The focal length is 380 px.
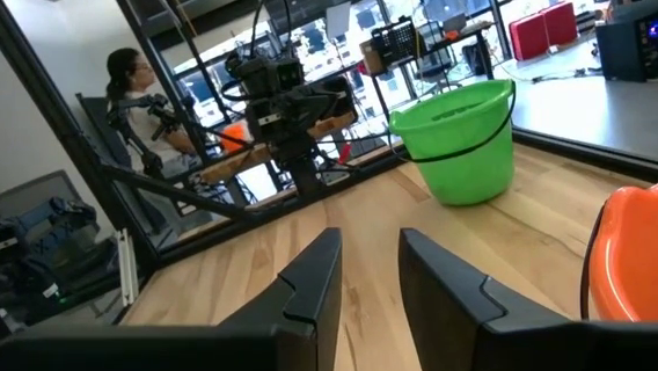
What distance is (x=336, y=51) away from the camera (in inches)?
168.82

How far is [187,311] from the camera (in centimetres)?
56.2

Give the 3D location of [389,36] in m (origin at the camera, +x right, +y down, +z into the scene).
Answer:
(0.655, -1.597, 4.023)

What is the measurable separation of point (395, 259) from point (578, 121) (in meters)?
2.914

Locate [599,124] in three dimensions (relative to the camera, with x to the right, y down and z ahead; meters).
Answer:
(1.841, -0.414, 2.476)

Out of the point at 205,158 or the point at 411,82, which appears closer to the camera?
the point at 205,158

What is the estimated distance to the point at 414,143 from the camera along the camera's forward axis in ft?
1.552

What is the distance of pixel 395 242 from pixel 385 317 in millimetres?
131

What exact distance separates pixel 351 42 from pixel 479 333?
14.779 ft

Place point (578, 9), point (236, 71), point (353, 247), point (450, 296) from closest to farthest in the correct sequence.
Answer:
point (450, 296) → point (353, 247) → point (236, 71) → point (578, 9)

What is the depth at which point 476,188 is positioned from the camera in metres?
0.482

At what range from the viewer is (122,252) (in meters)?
0.729

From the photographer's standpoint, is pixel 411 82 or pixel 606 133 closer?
pixel 606 133

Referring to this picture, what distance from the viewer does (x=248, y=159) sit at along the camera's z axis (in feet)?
6.210

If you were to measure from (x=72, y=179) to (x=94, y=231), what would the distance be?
188.1 cm

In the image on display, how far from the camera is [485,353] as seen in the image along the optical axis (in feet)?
0.193

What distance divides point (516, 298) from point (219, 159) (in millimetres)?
2048

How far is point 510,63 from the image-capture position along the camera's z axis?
14.398 ft

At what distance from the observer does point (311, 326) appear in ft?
0.191

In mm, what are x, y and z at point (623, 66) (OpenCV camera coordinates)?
(2466, -993, 3029)

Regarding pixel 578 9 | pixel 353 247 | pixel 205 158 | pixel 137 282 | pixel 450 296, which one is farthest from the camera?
pixel 578 9

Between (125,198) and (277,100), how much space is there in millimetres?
386

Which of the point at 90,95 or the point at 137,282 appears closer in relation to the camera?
the point at 137,282
